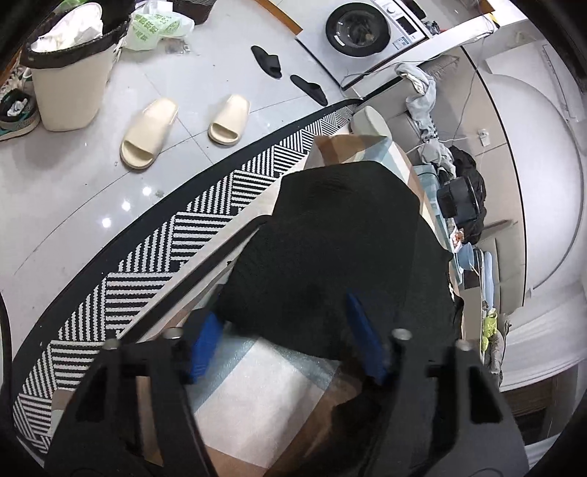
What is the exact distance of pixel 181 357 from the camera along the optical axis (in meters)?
0.062

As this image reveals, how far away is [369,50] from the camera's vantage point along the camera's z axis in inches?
47.75

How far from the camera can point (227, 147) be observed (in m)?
0.770

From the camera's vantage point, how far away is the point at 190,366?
0.200ft

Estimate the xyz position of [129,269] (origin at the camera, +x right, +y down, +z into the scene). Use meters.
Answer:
(-0.392, 0.101, 0.457)

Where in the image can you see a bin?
(69, 73)

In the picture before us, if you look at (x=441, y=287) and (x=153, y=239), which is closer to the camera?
(x=441, y=287)

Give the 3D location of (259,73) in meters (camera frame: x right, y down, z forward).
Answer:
(-0.148, -0.878, 1.042)

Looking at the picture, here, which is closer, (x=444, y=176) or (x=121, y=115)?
(x=121, y=115)

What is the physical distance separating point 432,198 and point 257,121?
38.02 inches

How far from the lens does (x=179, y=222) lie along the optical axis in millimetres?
582

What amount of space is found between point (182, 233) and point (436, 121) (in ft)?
7.534

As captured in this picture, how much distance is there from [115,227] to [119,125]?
0.351 metres

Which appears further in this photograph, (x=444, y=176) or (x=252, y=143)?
(x=444, y=176)

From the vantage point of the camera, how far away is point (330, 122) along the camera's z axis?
4.151 feet

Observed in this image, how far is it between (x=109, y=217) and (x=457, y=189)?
161.3 cm

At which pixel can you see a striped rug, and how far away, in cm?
[147,264], 49.1 cm

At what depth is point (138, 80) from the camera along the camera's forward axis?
589mm

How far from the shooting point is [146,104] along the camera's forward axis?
60.0 centimetres
